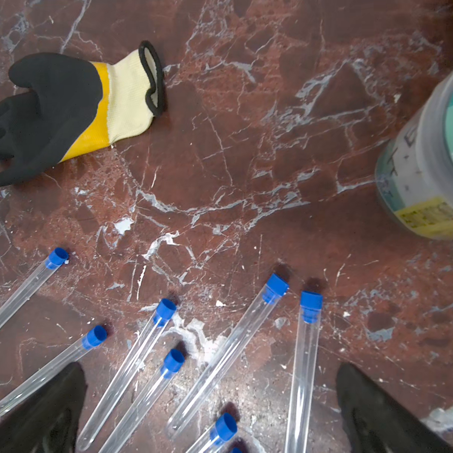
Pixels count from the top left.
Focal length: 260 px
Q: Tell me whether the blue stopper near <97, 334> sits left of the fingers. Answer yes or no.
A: yes
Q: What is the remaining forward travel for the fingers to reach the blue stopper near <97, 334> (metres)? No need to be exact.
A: approximately 0.11 m
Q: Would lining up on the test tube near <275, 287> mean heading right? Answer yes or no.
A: yes
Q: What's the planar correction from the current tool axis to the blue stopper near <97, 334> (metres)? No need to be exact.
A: left 0.11 m, down 0.11 m
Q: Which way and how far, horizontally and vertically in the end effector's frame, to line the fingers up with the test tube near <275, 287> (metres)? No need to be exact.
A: right 0.05 m, down 0.04 m
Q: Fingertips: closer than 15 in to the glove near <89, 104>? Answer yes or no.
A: yes
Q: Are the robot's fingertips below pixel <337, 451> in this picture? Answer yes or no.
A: no
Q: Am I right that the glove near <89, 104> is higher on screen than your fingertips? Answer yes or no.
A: yes
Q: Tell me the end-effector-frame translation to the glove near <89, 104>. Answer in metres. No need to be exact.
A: left 0.12 m, up 0.08 m, forward 0.22 m
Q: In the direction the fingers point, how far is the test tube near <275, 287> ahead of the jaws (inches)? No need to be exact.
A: approximately 4 in
